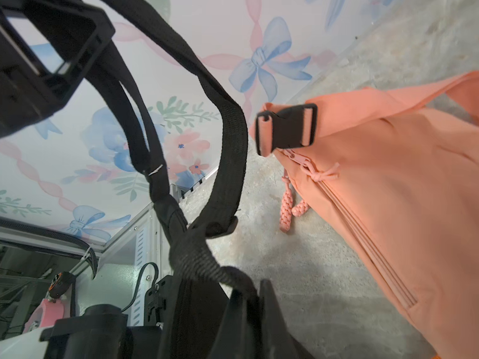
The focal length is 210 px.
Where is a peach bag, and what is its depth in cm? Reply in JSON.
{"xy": [445, 196], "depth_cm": 19.3}
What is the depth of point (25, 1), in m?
0.12
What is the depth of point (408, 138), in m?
0.23
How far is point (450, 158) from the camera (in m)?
0.20
